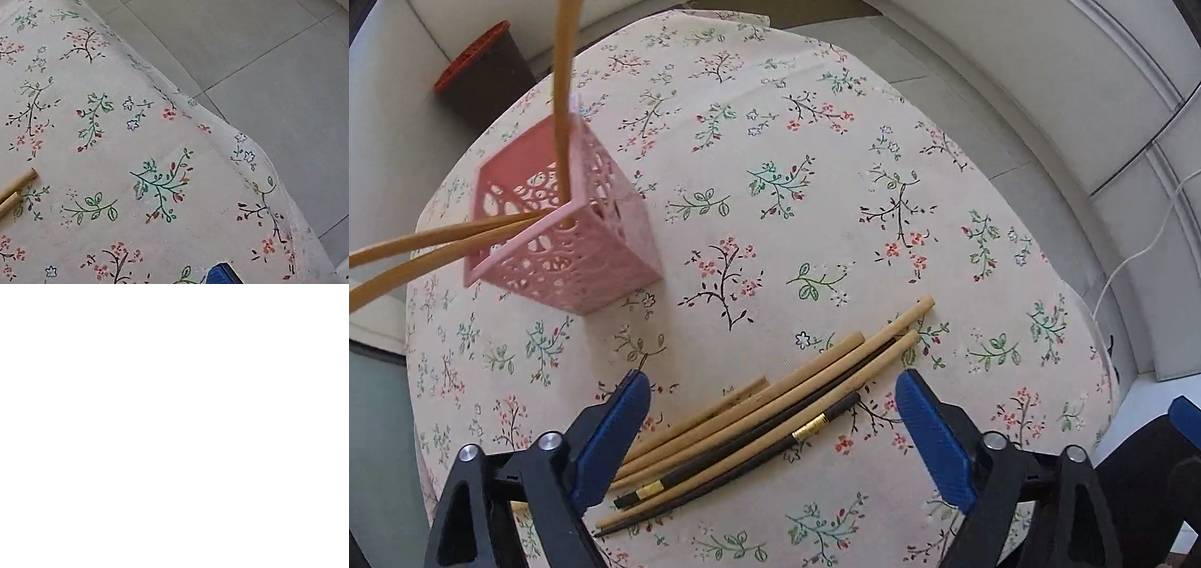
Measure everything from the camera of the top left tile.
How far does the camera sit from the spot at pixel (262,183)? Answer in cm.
25.5 centimeters or so.

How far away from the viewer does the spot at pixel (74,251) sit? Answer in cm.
Approximately 22.5 centimeters.

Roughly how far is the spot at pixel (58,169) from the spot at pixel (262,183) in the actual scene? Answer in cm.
Roughly 16.3 centimeters in a straight line.

